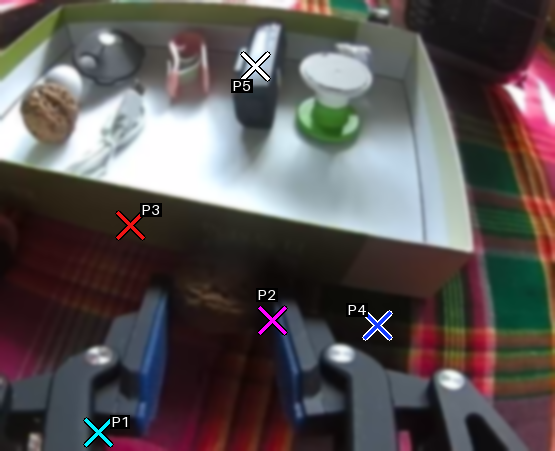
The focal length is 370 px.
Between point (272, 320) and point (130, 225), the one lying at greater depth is point (130, 225).
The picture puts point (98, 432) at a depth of 6 cm.
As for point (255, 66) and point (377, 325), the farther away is point (255, 66).
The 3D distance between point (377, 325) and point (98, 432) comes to 10 cm.
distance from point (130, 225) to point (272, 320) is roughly 6 cm
